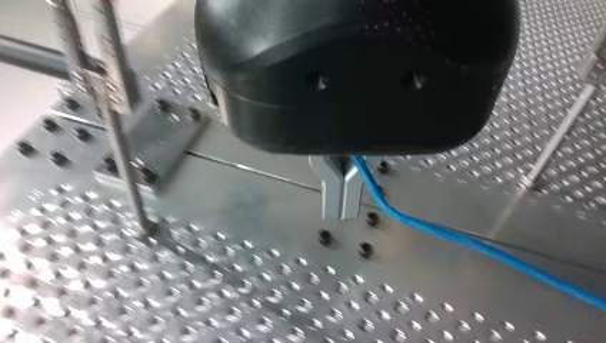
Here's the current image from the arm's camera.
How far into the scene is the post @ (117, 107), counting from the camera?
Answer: around 22.2 cm
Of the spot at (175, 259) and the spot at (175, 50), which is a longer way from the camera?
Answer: the spot at (175, 50)
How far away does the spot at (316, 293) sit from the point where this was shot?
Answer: around 28.5 cm
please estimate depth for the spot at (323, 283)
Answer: around 29.1 cm
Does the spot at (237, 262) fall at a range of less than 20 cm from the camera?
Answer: no
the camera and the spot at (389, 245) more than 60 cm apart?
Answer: no
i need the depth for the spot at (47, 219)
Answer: around 30.0 cm
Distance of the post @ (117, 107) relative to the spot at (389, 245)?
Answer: around 20.3 cm
